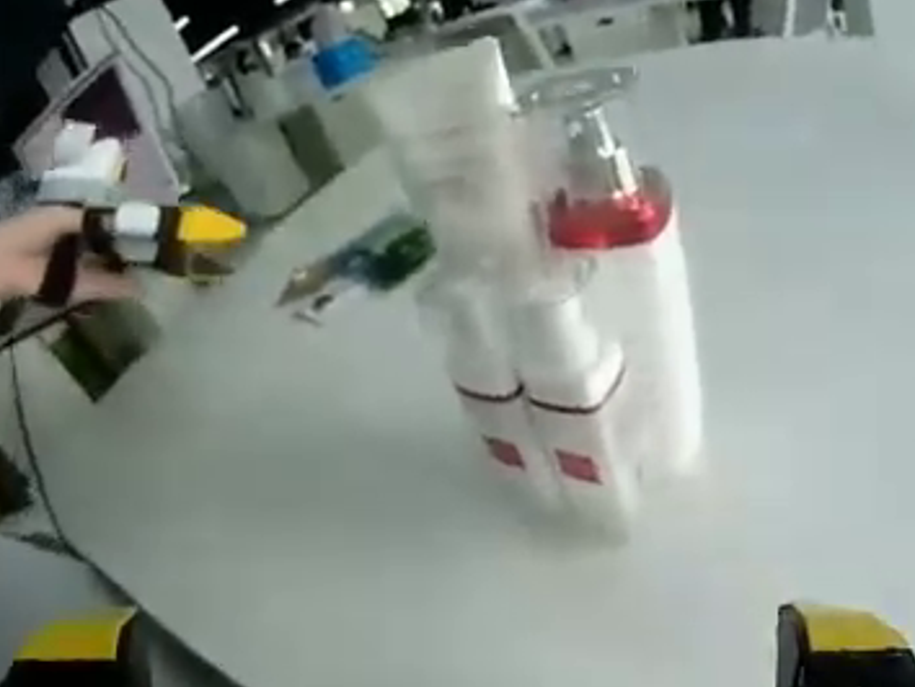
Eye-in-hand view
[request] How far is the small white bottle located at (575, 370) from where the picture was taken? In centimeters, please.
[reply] 16.0 cm.
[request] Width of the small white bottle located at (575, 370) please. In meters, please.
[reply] 0.031 m.
